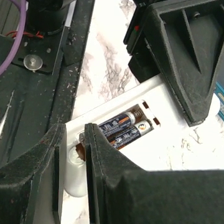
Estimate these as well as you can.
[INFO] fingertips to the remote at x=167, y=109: 7.0 centimetres
